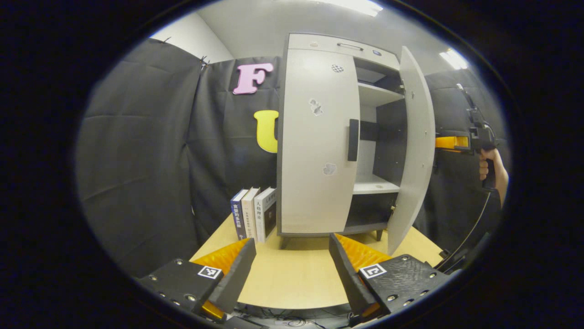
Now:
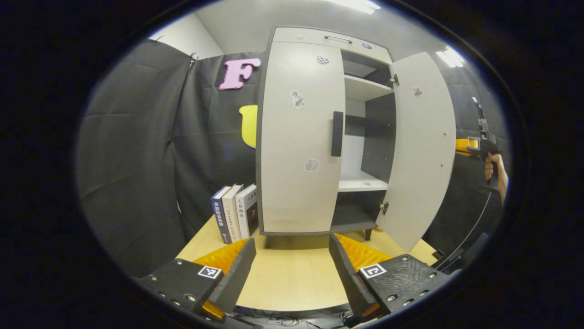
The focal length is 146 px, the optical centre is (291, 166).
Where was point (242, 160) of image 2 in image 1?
[258, 164]
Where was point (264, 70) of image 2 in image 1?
[279, 77]
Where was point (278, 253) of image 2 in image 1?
[293, 254]
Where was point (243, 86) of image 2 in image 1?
[257, 91]
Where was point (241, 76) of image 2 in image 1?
[254, 81]
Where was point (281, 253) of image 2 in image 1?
[296, 253]
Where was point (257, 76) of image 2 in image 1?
[270, 82]
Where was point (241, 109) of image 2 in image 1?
[255, 114]
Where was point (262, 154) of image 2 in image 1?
[283, 159]
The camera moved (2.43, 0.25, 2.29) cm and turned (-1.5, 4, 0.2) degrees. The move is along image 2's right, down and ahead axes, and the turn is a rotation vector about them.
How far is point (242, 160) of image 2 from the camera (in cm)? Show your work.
Match in image 1: (258, 164)
Lens distortion: small
Corrected for the turn = (258, 164) rotated by (1.5, -4, -0.2) degrees = (247, 160)
Shift in x = 247 - 242 = 5 px, too small to triangulate
Depth ~ 76.7 cm
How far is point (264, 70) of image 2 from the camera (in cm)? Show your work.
Match in image 1: (279, 77)
Lens distortion: too large to triangulate
Depth ~ 31.7 cm
